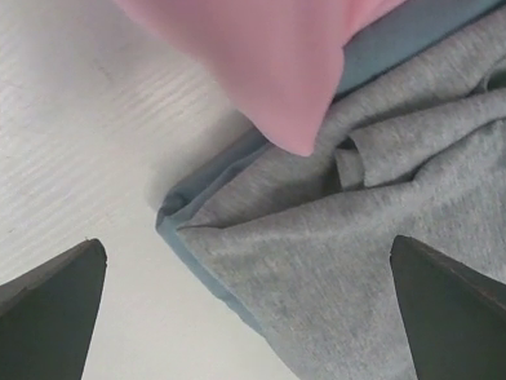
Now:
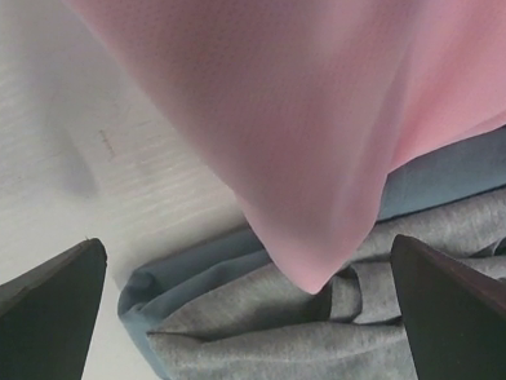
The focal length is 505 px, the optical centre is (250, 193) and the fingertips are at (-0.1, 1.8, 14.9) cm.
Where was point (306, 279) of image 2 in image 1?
[295, 142]
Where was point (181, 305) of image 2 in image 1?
[203, 204]
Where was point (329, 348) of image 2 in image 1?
[346, 213]
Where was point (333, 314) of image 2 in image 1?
[344, 184]
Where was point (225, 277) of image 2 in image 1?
[237, 172]
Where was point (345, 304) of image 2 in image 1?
[351, 171]
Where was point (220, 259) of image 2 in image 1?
[232, 161]
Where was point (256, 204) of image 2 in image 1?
[223, 75]
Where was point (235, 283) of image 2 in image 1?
[245, 172]
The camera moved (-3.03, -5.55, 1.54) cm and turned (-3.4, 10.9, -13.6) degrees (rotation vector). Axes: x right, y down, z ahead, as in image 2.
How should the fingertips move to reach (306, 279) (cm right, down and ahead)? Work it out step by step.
Same point in image 1: (295, 142)
Lens distortion: small
Corrected for the turn = (295, 142) rotated by (3.4, -10.9, 13.6) degrees = (214, 112)
Parallax in y = 112 - 279 = -167 px
Pixels from centre = 112 - 193 = -81 px
Depth = (focal length × move down - pixels from centre × move ahead) / parallax = (505 × (-5.55) - (-81) × 1.54) / (-167) = (-2802.75 - (-124.74)) / (-167) = -2678.01 / (-167) = 16.0 cm
Right of the camera = (x - centre x) × depth / focal length = (306 - 250) × 16.0 / 505 = 1.8 cm
Down from the camera = (y - centre y) × depth / focal length = (279 - 193) × 16.0 / 505 = 2.7 cm
Offset = (right, down, depth) - fingertips = (1.8, 2.7, 16.0) - (-0.1, 1.8, 14.9) = (1.9, 0.9, 1.1) cm
Would the fingertips close on that exact spot? maybe
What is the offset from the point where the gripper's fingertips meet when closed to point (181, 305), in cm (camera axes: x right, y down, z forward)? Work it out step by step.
Same point in image 1: (203, 204)
Lens distortion: small
Corrected for the turn = (203, 204) rotated by (3.4, -10.9, 13.6) degrees = (106, 151)
Parallax in y = 151 - 305 = -154 px
Pixels from centre = 151 - 193 = -42 px
Depth = (focal length × move down - pixels from centre × move ahead) / parallax = (505 × (-5.55) - (-42) × 1.54) / (-154) = (-2802.75 - (-64.68)) / (-154) = -2738.07 / (-154) = 17.8 cm
Right of the camera = (x - centre x) × depth / focal length = (181 - 250) × 17.8 / 505 = -2.4 cm
Down from the camera = (y - centre y) × depth / focal length = (305 - 193) × 17.8 / 505 = 3.9 cm
Offset = (right, down, depth) - fingertips = (-2.4, 3.9, 17.8) - (-0.1, 1.8, 14.9) = (-2.3, 2.1, 2.9) cm
Would the fingertips close on that exact spot? no
